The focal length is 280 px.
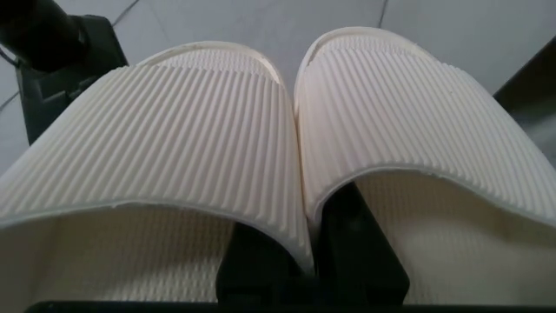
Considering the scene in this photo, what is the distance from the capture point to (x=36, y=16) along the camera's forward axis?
262mm

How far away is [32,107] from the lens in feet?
0.99

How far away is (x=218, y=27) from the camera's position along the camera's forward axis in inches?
36.81

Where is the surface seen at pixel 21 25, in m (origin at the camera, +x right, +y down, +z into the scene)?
(-0.239, -0.121, 0.263)

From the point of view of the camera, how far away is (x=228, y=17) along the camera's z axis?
93.8 cm

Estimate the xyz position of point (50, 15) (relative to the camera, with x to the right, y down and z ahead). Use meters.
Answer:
(-0.216, -0.134, 0.269)

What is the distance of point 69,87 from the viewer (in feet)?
0.98

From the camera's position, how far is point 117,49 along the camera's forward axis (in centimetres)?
31.3

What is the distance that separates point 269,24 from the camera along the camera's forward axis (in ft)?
2.94

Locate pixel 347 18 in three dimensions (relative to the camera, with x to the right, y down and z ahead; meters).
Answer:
(0.218, -0.415, 0.856)

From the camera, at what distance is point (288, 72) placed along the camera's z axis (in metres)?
0.84

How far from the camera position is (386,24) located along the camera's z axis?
22.88 inches
